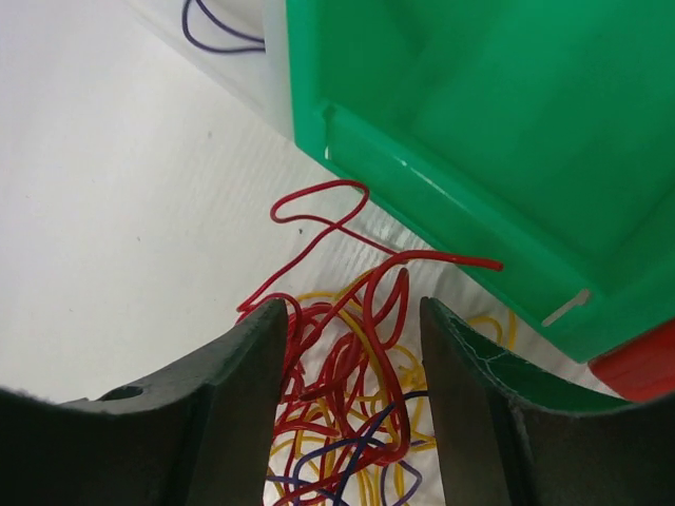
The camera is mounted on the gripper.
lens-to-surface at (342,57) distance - 14 centimetres.
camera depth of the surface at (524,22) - 16 centimetres.
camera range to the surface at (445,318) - 12 centimetres.
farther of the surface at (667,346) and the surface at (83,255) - The surface at (83,255).
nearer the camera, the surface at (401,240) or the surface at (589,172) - The surface at (589,172).
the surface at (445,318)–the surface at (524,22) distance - 12 centimetres.
